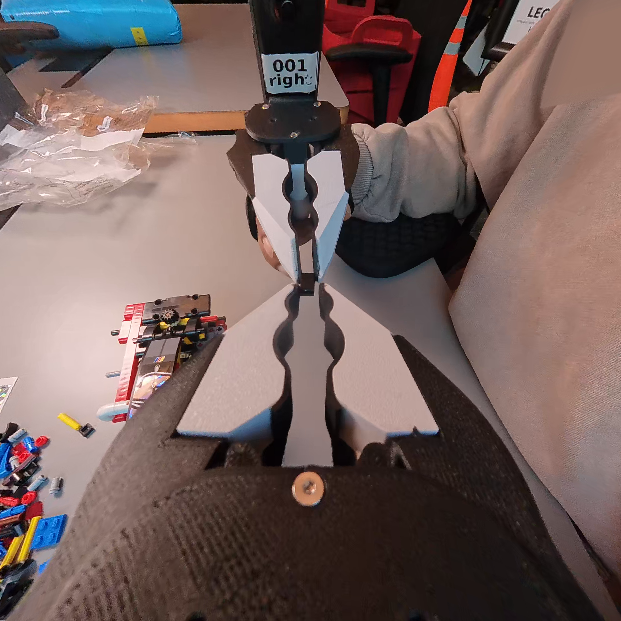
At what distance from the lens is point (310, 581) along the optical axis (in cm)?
4.0

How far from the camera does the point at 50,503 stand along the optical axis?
19.3 centimetres

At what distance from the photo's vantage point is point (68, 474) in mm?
203

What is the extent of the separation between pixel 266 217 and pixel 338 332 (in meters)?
0.102

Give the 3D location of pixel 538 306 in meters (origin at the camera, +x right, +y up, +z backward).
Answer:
(0.173, 0.003, -0.198)

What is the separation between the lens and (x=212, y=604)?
38 mm

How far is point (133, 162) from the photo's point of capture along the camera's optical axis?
42.3 cm

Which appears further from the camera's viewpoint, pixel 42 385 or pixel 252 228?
pixel 42 385

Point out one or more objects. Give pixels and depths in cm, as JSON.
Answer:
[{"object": "grey table", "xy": [101, 252], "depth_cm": 33.9}, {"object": "yellow axle", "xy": [69, 420], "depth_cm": 22.1}]

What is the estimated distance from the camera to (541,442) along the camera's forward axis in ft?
0.649

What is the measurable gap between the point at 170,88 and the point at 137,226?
0.418 metres

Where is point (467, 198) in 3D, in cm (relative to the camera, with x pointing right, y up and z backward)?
(20.5, 14.6, -33.9)

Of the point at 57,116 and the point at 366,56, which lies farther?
the point at 366,56

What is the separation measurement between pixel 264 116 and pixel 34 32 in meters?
0.876

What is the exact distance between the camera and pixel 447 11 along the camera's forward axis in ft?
2.431

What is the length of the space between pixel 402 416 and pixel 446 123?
0.383 meters

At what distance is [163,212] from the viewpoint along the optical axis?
0.386 m

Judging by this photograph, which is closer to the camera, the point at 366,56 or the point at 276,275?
the point at 276,275
